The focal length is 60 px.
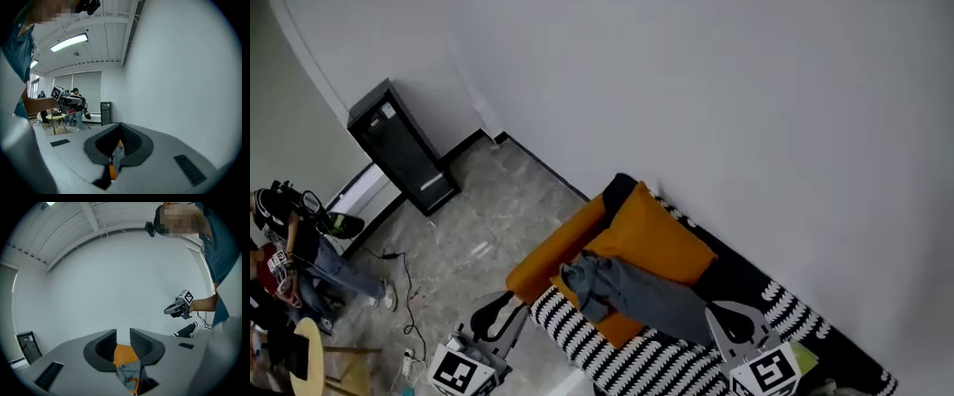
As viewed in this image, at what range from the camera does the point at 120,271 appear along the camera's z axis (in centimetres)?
72.5

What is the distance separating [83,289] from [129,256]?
0.839 metres

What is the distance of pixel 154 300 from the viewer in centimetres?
66.4

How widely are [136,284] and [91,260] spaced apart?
842mm

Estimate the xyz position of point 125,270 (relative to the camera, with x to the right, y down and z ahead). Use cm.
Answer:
(4.9, -38.8, 71.9)

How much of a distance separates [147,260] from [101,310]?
94.0cm

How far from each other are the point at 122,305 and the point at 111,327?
12.77 inches

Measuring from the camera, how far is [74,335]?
730 millimetres

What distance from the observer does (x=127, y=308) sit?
0.696 meters

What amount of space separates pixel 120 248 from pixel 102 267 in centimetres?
43.0

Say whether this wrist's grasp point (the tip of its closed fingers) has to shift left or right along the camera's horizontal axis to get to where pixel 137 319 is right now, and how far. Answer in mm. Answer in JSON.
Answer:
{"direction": "right", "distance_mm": 182}

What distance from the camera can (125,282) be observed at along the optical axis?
28.16 inches

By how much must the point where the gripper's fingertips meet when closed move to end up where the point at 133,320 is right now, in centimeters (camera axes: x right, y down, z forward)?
(14.0, 20.3, 56.3)

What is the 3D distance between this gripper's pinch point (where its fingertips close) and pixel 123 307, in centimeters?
59.4

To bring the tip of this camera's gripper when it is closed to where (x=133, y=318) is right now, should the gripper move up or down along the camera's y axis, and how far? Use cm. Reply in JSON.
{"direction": "down", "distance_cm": 18.9}

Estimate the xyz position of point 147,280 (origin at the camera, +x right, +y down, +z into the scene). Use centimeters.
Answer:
(32.7, -24.2, 68.7)

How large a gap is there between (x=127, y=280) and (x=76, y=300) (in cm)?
82.9

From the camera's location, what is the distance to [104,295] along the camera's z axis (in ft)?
2.410

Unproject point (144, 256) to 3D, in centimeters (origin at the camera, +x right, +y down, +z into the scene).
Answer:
(34.0, -63.6, 69.6)

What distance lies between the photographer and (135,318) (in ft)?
2.207

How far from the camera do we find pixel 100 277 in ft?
2.457

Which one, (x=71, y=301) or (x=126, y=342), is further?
(x=71, y=301)

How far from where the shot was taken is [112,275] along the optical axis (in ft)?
2.406

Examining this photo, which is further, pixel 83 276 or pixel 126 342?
pixel 83 276
